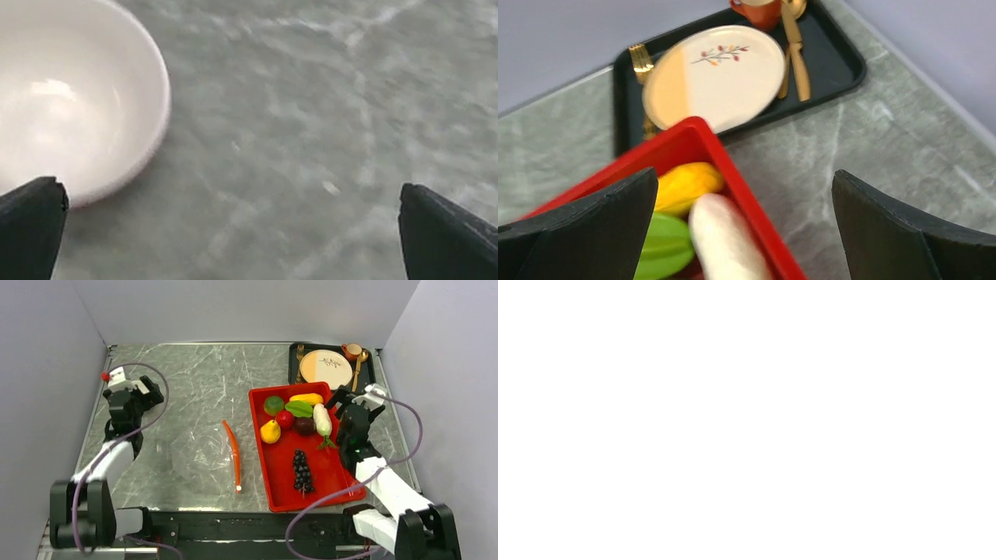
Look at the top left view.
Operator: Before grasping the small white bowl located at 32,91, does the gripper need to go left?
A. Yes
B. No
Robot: A
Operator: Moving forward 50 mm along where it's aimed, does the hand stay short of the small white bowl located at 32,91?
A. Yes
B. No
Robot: A
